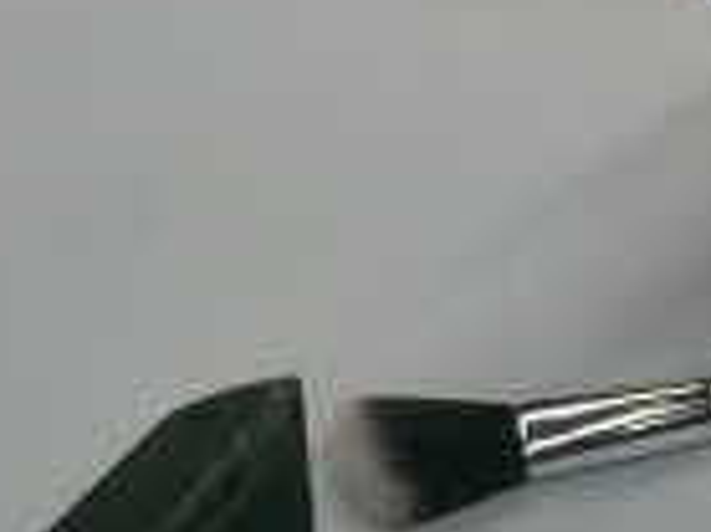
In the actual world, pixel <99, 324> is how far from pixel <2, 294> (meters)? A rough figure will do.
0.03

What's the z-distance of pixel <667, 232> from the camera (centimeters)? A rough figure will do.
26

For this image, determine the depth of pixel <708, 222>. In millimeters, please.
256

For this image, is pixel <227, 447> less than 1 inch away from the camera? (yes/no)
no

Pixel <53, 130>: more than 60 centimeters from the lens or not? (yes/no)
no

